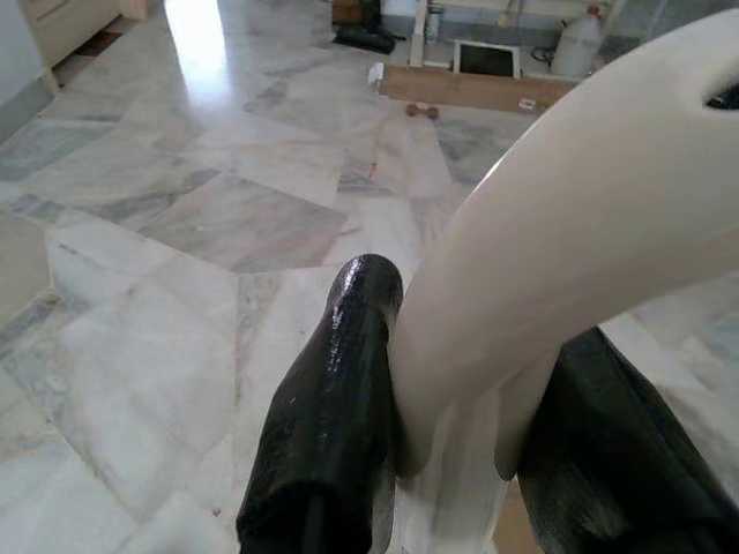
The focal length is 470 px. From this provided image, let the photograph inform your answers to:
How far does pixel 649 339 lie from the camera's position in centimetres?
96.6

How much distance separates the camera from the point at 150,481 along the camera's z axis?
730mm

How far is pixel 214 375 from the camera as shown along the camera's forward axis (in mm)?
856

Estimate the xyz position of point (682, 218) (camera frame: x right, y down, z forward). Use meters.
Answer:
(0.043, -0.007, 0.064)

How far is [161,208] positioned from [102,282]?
252 mm

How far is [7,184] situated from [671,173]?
148.3 centimetres

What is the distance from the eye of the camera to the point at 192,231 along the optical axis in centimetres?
109.9

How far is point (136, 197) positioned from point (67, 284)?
0.297 metres

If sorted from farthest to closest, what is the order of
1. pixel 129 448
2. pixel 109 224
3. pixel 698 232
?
pixel 109 224
pixel 129 448
pixel 698 232

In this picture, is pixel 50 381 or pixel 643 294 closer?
pixel 643 294

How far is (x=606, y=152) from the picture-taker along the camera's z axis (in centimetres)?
6.6

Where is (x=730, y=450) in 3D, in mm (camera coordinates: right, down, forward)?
(638, 318, 824)

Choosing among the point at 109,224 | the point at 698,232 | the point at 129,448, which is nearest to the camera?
the point at 698,232

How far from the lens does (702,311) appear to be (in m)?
1.031

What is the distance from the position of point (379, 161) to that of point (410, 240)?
1.093 ft

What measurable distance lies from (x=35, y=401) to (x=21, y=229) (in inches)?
18.61

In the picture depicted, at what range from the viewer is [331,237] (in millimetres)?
1113

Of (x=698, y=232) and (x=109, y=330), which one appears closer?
(x=698, y=232)

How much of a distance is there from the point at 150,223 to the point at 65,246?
0.606 ft

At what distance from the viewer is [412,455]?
2.76 inches

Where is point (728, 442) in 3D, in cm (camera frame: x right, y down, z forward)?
(64.1, 30.7, 83.3)

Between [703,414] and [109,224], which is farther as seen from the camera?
[109,224]

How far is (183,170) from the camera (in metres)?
1.258
